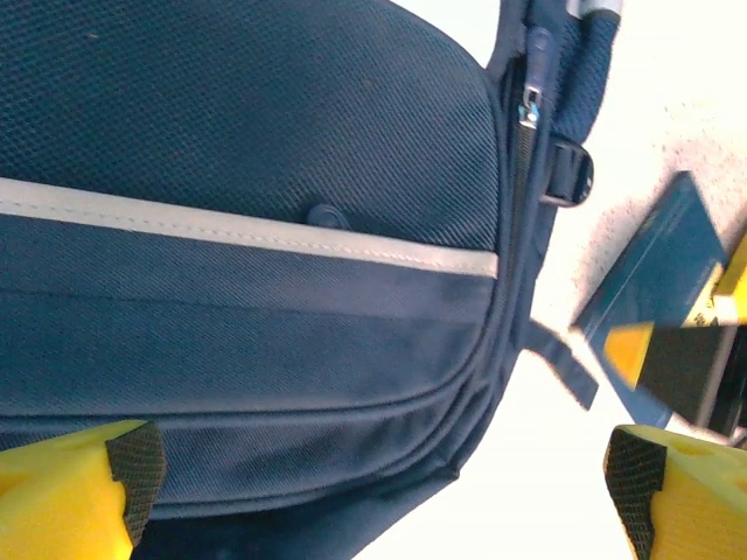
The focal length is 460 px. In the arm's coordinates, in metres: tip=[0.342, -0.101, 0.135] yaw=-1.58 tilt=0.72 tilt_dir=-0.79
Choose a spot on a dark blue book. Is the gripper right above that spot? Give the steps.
Dark blue book: at (665, 271)
Spot straight below the gripper: (284, 390)
Error right in the picture ≈ 0.323 m
Error up in the picture ≈ 0.046 m
Picture right, in the arm's axes = (cos(yaw), sin(yaw)) = (cos(-1.58), sin(-1.58)) = (-0.009, -1.000)
Picture up, in the arm's axes = (-sin(yaw), cos(yaw)) = (1.000, -0.009)
Move = error right × picture right + error up × picture up = 0.323 × (-0.009, -1.000) + 0.046 × (1.000, -0.009) = (0.043, -0.323) m
Target = tip + move = (0.342, -0.101) + (0.043, -0.323) = (0.385, -0.424) m
Length of the move = √(0.043² + (-0.323)²) = 0.326 m
Lined up (within 0.02 m)? 0.326 ≥ 0.02, so no
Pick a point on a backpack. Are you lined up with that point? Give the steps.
Backpack: at (278, 209)
Spot straight below the gripper: (284, 390)
Error right in the picture ≈ -0.002 m
Error up in the picture ≈ 0.057 m
Picture right, in the arm's axes = (cos(yaw), sin(yaw)) = (cos(-1.58), sin(-1.58)) = (-0.009, -1.000)
Picture up, in the arm's axes = (-sin(yaw), cos(yaw)) = (1.000, -0.009)
Move = error right × picture right + error up × picture up = -0.002 × (-0.009, -1.000) + 0.057 × (1.000, -0.009) = (0.057, 0.001) m
Target = tip + move = (0.342, -0.101) + (0.057, 0.001) = (0.399, -0.100) m
Length of the move = √(0.057² + 0.001²) = 0.057 m
Lined up (within 0.02 m)? 0.057 ≥ 0.02, so no
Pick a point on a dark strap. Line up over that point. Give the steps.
Dark strap: at (543, 341)
Spot straight below the gripper: (284, 390)
Error right in the picture ≈ 0.194 m
Error up in the picture ≈ -0.002 m
Picture right, in the arm's axes = (cos(yaw), sin(yaw)) = (cos(-1.58), sin(-1.58)) = (-0.009, -1.000)
Picture up, in the arm's axes = (-sin(yaw), cos(yaw)) = (1.000, -0.009)
Move = error right × picture right + error up × picture up = 0.194 × (-0.009, -1.000) + (-0.002) × (1.000, -0.009) = (-0.004, -0.194) m
Target = tip + move = (0.342, -0.101) + (-0.004, -0.194) = (0.338, -0.295) m
Length of the move = √((-0.004)² + (-0.194)²) = 0.194 m
Lined up already (within 0.02 m)? 0.194 ≥ 0.02, so no
